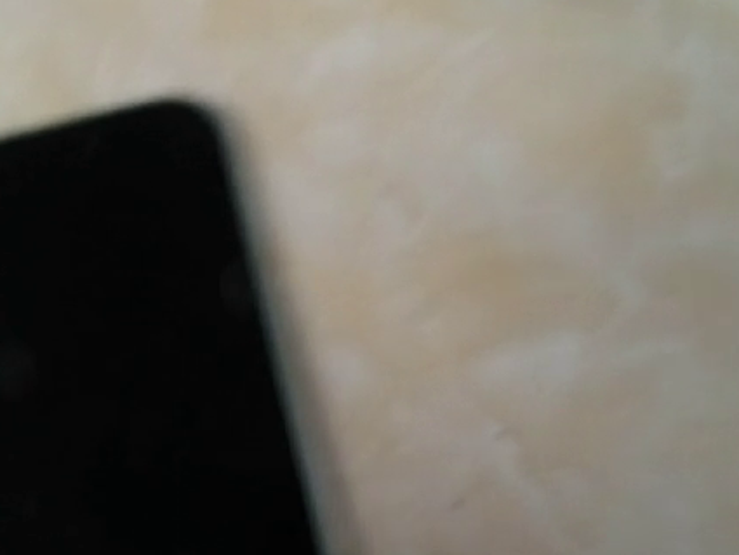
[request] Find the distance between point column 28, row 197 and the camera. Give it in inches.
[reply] 7.0 inches
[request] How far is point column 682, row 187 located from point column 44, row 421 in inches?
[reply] 5.8 inches
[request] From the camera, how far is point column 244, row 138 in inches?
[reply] 7.7 inches
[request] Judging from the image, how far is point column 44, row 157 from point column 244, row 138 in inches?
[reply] 1.7 inches
